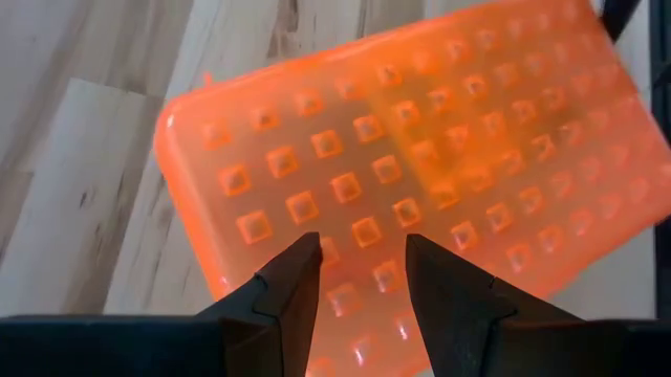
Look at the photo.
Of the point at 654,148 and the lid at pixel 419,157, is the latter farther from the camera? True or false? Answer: False.
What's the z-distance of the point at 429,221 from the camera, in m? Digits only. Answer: 0.130
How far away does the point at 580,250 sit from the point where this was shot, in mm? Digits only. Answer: 143
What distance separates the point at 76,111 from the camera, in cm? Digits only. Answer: 16.2
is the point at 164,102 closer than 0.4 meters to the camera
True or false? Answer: True.
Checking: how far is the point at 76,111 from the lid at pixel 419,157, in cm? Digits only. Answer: 16.3
